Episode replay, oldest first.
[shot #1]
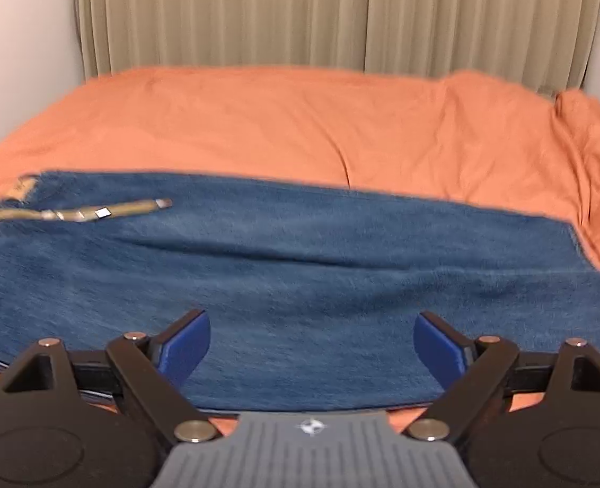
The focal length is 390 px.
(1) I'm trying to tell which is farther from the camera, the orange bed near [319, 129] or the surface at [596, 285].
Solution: orange bed near [319, 129]
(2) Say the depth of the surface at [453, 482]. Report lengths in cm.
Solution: 4.4
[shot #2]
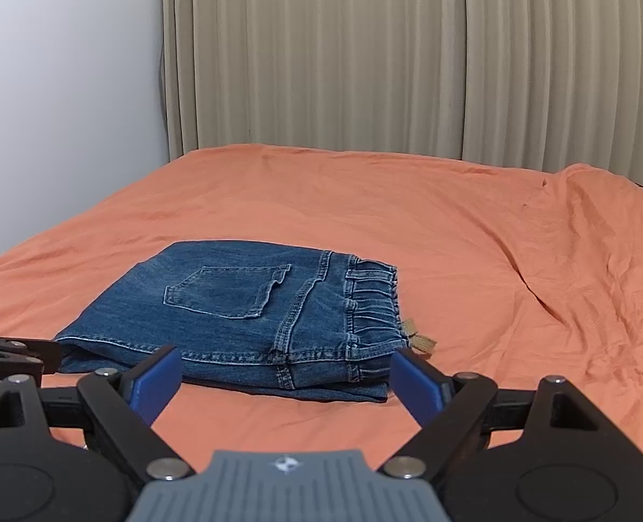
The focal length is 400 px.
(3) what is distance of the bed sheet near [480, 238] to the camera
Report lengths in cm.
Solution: 68.1
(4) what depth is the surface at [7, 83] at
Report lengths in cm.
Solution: 90.9
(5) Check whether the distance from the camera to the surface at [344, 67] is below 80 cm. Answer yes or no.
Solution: no
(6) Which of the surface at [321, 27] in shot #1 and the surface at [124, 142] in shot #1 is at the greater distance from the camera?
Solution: surface at [321, 27] in shot #1
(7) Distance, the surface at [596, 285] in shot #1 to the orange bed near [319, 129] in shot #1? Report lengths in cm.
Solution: 57.6
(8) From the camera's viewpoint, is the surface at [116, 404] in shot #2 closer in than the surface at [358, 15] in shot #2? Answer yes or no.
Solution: yes
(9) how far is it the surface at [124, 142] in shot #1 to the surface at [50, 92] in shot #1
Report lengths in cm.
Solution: 115.9
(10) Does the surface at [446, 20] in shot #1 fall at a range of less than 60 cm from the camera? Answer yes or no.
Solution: no
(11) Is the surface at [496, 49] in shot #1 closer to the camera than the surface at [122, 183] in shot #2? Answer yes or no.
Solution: yes
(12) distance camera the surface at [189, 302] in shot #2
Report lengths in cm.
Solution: 43.5
